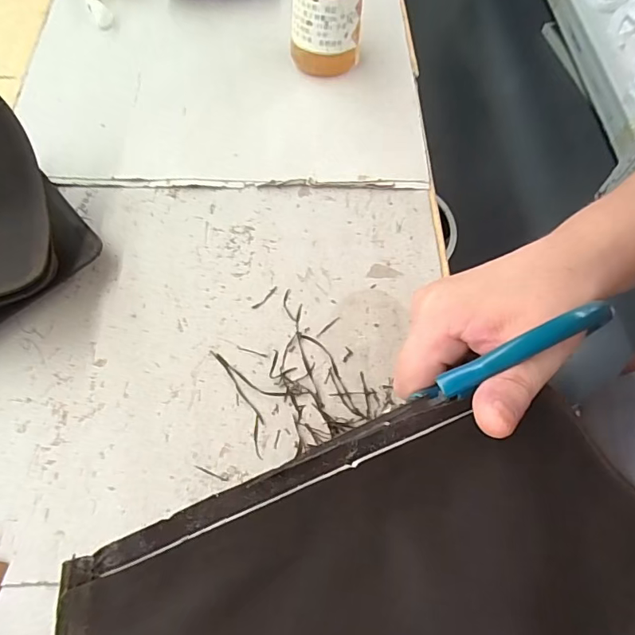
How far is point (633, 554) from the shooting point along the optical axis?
18.4 cm

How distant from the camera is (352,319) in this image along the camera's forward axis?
13.49 inches

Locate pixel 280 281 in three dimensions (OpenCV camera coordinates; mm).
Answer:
(-28, -26, 357)

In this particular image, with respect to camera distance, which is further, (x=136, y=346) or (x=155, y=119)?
(x=155, y=119)

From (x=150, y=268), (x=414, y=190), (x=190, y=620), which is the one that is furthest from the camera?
(x=414, y=190)

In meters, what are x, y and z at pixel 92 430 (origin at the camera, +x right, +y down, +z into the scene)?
(-0.143, 0.072, 0.297)

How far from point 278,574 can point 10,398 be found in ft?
0.775

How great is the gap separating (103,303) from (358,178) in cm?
22.7

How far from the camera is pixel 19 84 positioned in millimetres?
445

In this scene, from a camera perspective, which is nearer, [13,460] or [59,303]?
[13,460]

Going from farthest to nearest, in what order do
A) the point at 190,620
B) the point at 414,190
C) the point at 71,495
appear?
the point at 414,190 → the point at 71,495 → the point at 190,620

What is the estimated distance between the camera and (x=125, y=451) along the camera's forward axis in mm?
291

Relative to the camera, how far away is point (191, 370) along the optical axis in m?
0.319

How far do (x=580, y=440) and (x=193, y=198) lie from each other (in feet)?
1.055

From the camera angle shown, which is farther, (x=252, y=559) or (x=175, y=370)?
(x=175, y=370)

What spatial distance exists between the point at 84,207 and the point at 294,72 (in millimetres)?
237

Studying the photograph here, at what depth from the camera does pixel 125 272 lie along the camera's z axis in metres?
0.356

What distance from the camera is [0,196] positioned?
0.325 meters

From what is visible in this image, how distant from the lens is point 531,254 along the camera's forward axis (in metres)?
0.242

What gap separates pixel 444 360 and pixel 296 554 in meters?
0.113

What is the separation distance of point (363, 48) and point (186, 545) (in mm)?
497

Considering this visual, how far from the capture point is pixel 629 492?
0.202 meters

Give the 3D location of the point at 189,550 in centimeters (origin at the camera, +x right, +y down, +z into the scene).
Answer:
(-4.3, 7.9, 15.6)
